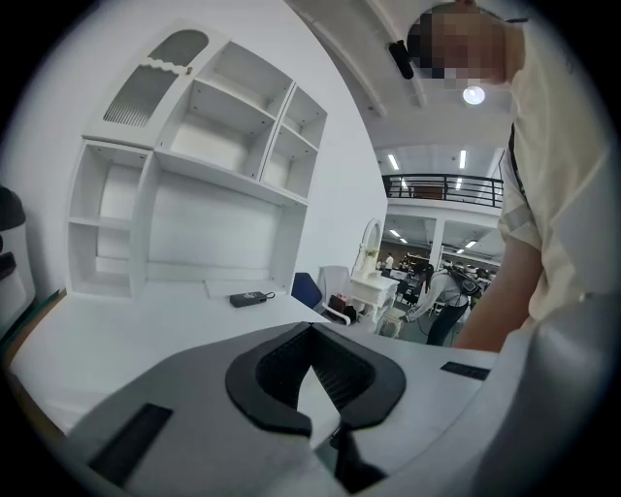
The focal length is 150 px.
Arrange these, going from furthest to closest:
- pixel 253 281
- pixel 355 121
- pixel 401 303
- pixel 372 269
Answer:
pixel 401 303 → pixel 372 269 → pixel 355 121 → pixel 253 281

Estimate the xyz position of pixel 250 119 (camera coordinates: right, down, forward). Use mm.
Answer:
(-280, -611, 530)

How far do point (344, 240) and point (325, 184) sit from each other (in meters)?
0.630

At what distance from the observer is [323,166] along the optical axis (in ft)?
3.629

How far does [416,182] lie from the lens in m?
3.478

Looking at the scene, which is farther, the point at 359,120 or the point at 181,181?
the point at 359,120

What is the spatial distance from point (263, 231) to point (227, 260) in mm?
272

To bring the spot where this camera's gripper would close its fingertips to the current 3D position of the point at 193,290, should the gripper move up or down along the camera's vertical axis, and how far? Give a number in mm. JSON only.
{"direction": "down", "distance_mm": 137}

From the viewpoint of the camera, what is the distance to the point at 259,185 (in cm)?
57.5

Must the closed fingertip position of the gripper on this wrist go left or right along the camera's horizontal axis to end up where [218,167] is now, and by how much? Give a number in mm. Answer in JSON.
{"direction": "left", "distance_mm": 337}

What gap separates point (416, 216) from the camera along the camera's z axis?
333.7 cm

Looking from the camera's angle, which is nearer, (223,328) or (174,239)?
(223,328)

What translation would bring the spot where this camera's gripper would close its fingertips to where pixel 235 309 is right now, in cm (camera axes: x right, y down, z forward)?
(-30.6, 18.7, 41.1)

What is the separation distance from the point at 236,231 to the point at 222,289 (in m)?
0.320

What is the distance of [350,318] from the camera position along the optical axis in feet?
4.078

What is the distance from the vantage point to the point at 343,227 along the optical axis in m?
1.481

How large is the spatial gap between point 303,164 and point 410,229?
533.7 centimetres

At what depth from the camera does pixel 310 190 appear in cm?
76.2

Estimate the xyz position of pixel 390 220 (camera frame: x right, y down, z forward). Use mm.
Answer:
(2810, -981, 4695)

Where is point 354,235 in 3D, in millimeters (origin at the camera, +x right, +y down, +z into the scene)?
(523, -158, 1673)

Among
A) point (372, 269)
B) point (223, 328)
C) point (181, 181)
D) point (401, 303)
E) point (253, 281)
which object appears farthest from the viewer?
point (401, 303)

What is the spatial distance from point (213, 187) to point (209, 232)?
0.751ft

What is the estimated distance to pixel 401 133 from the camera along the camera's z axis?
11.249 feet

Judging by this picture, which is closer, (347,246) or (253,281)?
(253,281)

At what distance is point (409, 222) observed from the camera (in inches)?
168.95

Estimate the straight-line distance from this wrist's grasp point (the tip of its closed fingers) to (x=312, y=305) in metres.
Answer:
1.169

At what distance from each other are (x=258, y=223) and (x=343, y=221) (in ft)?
2.916
